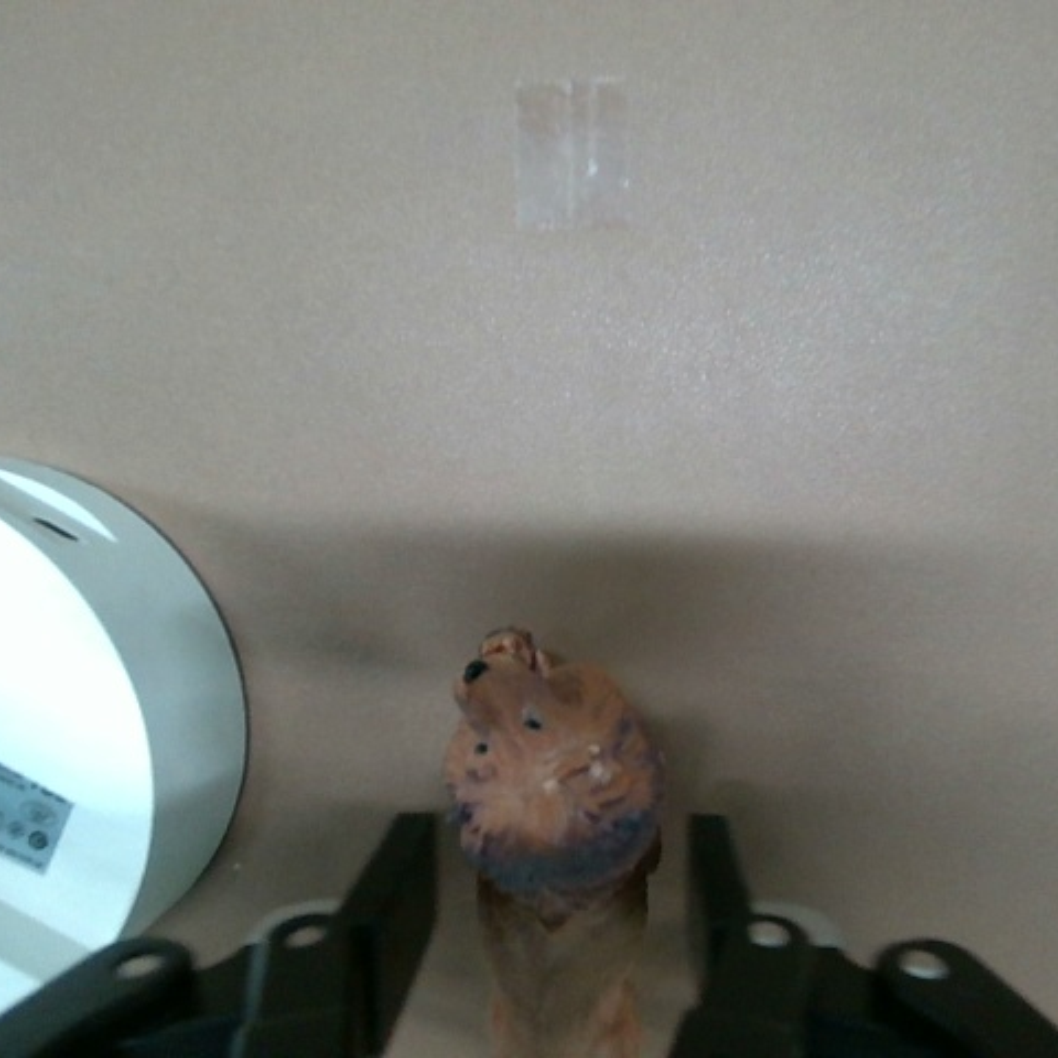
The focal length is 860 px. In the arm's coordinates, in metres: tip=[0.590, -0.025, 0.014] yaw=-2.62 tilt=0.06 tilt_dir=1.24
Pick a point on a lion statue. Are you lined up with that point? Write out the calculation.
Lion statue: at (552, 761)
Where the gripper would land: (559, 861)
Gap right in the image ≈ 0.005 m
Gap up in the image ≈ 0.036 m
Image right, in the arm's axes = (cos(yaw), sin(yaw)) = (cos(-2.62), sin(-2.62)) = (-0.867, -0.498)
Image up, in the arm's axes = (-sin(yaw), cos(yaw)) = (0.498, -0.867)
Move = gap right × image right + gap up × image up = 0.005 × (-0.867, -0.498) + 0.036 × (0.498, -0.867) = (0.014, -0.034) m
Target = tip + move = (0.590, -0.025) + (0.014, -0.034) = (0.604, -0.059) m
Distance to move = √(0.014² + (-0.034)²) = 0.037 m
Lined up (within 0.02 m)? 0.037 ≥ 0.02, so no
